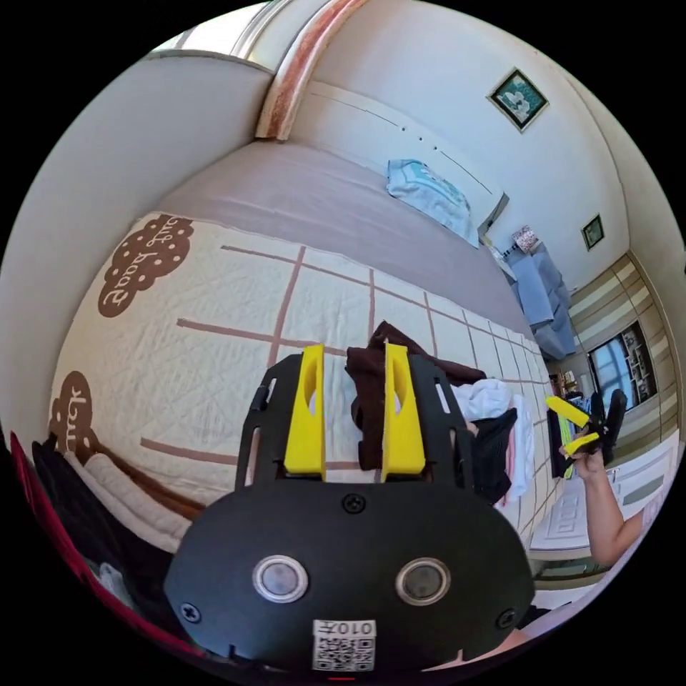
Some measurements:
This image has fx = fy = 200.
[request] distance from camera to pixel <468, 324> (cm)?
[reply] 56.4 centimetres.
[request] Check whether the distance from the camera to pixel <404, 330> is below 22 centimetres.
[reply] No.
[request] What's the distance from my viewpoint to pixel <256, 246> (cm)?
[reply] 36.1 centimetres.
[request] Which of pixel <340, 381> and pixel <424, 456> is at the front, depth-wise?
[reply] Pixel <424, 456>.
[request] what depth is pixel <196, 327> at
(Unit: cm)
[reply] 25.2 centimetres.
[request] Any idea how far pixel <468, 324> is from pixel <368, 457> (cm)?
[reply] 52.4 centimetres.
